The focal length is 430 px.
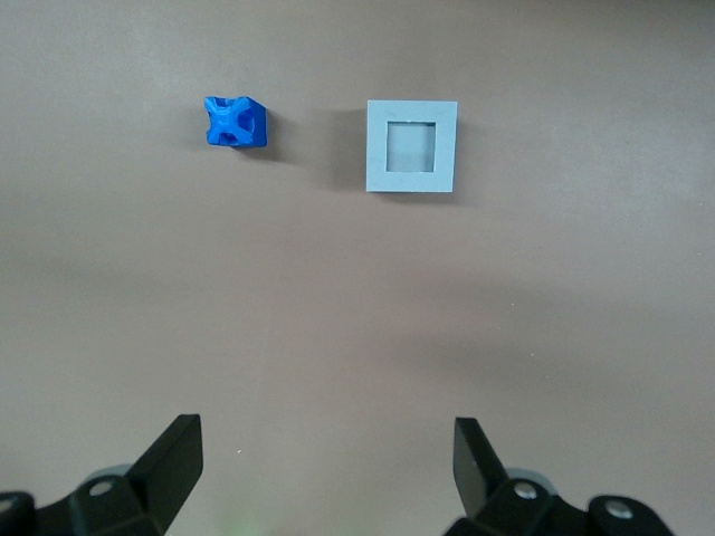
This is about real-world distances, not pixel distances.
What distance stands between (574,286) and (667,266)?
123mm

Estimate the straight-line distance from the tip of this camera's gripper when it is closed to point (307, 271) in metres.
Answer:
0.394

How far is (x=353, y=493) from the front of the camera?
61.2 cm

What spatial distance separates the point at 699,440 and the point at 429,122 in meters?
0.590

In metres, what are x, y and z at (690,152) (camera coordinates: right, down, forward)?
(0.403, -0.143, 0.523)

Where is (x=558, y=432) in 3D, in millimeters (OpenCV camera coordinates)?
(272, 229, 595)

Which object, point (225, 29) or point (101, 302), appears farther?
point (101, 302)

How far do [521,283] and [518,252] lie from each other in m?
0.040

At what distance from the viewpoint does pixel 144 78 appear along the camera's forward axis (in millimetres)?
483

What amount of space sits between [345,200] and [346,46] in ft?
0.569

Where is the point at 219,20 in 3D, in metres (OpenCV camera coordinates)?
(-0.158, -0.275, 0.472)

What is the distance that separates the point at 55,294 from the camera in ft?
1.754

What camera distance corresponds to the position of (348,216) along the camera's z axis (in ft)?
1.731

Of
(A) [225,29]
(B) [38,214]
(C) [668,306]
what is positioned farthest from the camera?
(C) [668,306]

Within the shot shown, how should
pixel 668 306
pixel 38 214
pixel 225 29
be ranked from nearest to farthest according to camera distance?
pixel 225 29 → pixel 38 214 → pixel 668 306

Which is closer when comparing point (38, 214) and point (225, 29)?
point (225, 29)

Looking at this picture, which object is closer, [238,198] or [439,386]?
[238,198]

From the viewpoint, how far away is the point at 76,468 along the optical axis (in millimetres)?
591

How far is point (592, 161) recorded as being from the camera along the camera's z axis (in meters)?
0.525

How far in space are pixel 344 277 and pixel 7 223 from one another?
411 millimetres

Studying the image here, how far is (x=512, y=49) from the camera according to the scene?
0.492 m

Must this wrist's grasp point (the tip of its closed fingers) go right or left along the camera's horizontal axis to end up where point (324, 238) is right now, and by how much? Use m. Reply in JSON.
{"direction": "left", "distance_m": 0.037}

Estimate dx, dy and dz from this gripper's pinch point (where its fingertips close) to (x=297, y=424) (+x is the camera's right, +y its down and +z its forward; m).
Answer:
(-0.078, 0.159, 0.429)

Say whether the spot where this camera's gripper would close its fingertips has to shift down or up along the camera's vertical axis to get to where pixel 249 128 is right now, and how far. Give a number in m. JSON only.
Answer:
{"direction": "up", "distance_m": 0.196}

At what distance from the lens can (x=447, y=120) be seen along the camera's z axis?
43.5 cm

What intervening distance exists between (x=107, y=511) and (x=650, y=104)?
630 mm

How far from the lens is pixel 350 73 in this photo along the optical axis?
49.1cm
